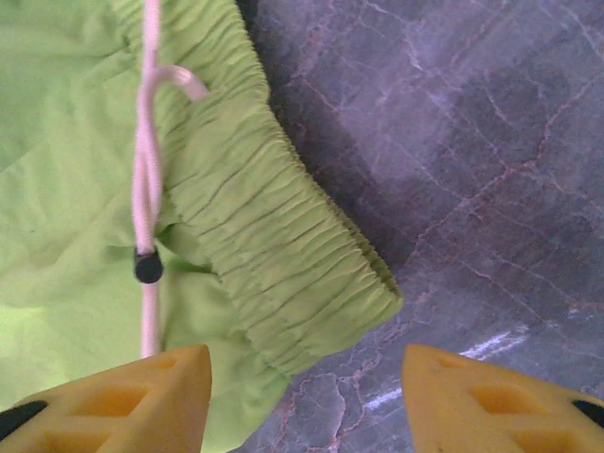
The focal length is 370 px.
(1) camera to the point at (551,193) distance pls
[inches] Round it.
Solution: 4 in
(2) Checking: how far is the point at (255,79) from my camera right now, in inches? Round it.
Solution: 5 in
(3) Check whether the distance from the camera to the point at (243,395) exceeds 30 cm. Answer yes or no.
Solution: no
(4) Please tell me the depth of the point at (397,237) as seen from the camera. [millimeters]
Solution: 122 mm
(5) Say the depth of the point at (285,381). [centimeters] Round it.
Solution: 13 cm
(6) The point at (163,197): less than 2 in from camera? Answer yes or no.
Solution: no
